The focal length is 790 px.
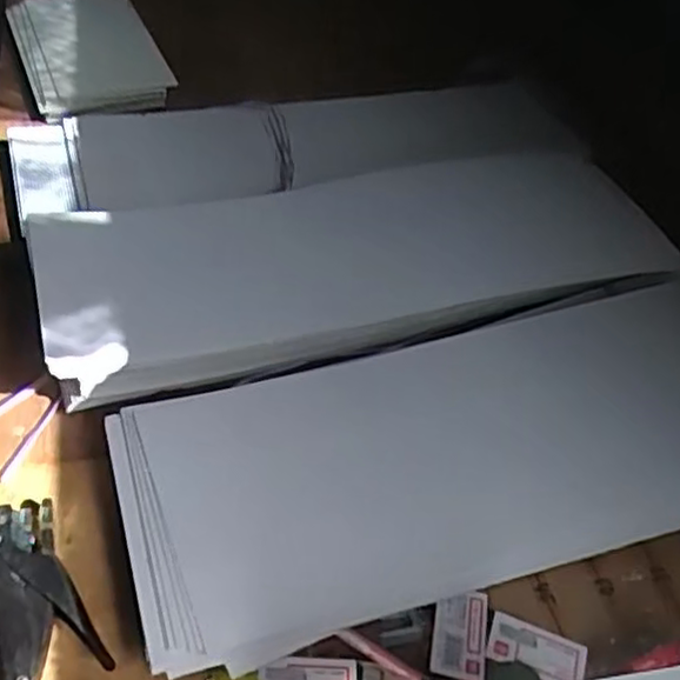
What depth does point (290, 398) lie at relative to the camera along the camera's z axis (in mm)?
704

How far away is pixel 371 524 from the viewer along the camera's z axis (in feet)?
2.124

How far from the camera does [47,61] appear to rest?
116.5cm

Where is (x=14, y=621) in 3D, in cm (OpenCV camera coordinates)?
(-23.0, 19.9, 54.9)

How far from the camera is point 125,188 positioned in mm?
1090

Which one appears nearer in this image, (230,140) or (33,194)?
(33,194)

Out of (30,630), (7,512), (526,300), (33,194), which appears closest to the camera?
(30,630)

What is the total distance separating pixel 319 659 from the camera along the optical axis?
1.831 feet

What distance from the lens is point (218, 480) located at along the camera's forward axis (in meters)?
0.651

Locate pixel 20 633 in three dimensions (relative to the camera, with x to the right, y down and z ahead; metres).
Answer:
(-0.224, 0.206, 0.545)

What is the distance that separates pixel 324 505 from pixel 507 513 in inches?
5.87

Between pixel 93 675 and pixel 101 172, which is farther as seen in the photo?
pixel 101 172

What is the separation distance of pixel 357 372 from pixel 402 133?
517 millimetres

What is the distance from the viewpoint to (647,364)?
74.2 centimetres

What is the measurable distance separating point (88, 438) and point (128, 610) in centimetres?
16.9

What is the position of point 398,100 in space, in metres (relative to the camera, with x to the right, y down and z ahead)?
(0.085, -0.353, 1.160)

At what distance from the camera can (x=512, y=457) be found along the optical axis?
0.682 meters

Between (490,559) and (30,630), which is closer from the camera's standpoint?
(30,630)

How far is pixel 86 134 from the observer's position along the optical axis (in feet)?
3.549

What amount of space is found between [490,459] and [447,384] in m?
0.078

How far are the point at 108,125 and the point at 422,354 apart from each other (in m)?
0.606

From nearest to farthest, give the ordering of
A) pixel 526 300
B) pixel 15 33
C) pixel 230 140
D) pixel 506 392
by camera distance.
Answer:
pixel 506 392 → pixel 526 300 → pixel 230 140 → pixel 15 33

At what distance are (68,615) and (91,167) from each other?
0.694 metres
